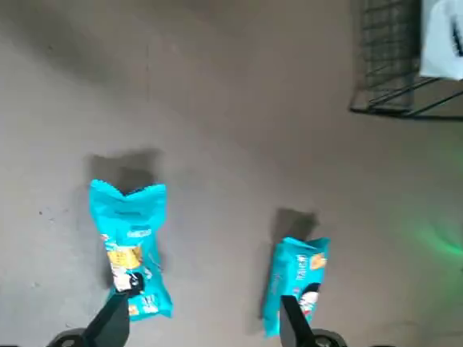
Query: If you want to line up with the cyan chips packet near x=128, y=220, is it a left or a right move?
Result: left
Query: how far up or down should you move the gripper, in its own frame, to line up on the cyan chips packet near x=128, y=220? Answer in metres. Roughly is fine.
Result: up 0.03 m
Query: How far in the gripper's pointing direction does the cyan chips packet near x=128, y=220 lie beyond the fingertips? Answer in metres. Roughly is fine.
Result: approximately 0.06 m
